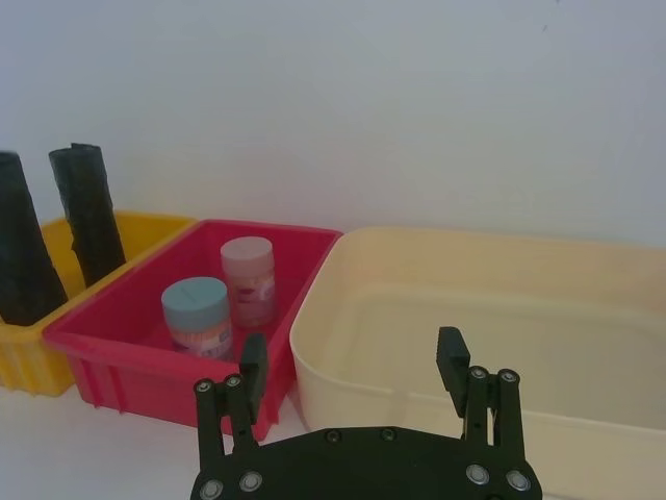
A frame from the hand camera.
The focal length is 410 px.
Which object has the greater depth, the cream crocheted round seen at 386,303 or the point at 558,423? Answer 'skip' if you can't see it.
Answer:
skip
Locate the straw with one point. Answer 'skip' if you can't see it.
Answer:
skip
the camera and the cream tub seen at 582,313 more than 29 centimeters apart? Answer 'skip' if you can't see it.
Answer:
yes
